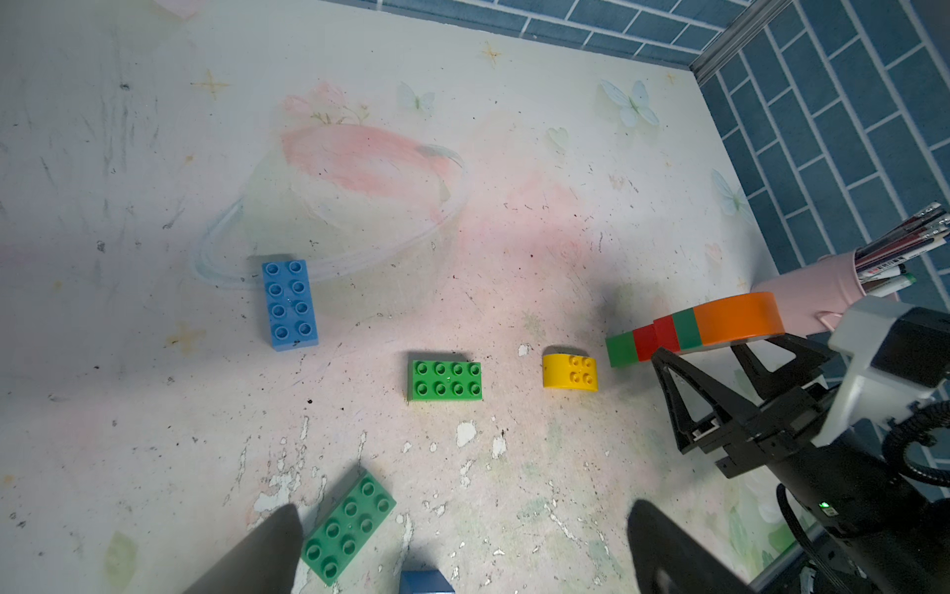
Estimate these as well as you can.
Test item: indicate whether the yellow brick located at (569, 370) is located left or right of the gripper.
For the yellow brick located at (569, 370), it's right.
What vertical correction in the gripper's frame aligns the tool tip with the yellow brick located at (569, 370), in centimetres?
The up/down move of the end effector in its own frame that lines it up with the yellow brick located at (569, 370) is 10.9 centimetres down.
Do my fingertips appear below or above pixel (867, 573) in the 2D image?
In the 2D image, the fingertips are above pixel (867, 573).
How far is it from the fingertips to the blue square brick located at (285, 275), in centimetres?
The blue square brick located at (285, 275) is 23.3 centimetres away.
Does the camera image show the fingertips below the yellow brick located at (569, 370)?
Yes.
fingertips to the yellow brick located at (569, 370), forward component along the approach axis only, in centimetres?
21.6 centimetres ahead.
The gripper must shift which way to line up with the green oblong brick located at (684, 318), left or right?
Right, as far as I can tell.
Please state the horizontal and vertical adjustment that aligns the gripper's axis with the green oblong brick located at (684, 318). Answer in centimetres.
Aligning the claw with the green oblong brick located at (684, 318) in the gripper's frame takes 19.2 centimetres to the right and 4.4 centimetres down.
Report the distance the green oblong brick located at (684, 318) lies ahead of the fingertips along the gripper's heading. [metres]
Still 0.196 metres.
